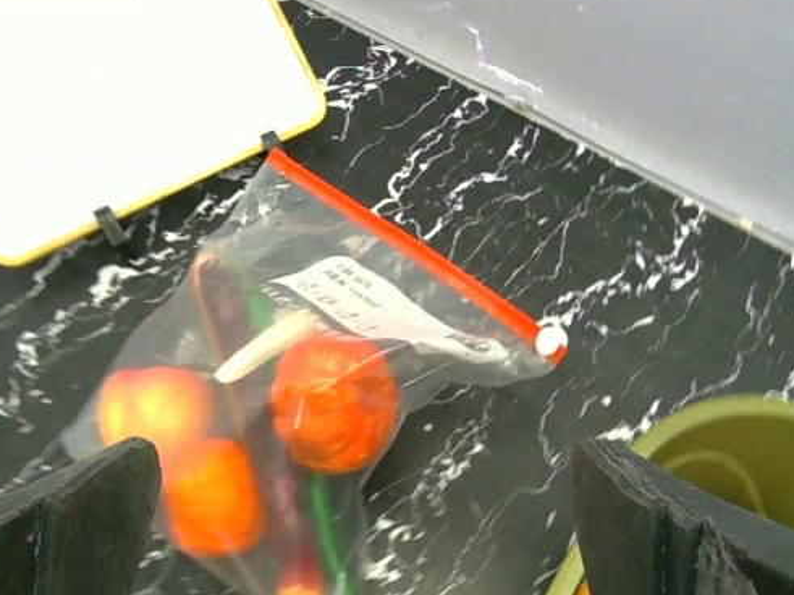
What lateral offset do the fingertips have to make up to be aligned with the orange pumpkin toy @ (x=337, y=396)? Around 22 millimeters to the left.
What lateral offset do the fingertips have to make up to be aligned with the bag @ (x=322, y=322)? Around 33 millimeters to the left.
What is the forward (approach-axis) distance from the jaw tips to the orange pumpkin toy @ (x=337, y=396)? 138 millimeters along the approach axis.
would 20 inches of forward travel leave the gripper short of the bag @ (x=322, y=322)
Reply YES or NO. NO
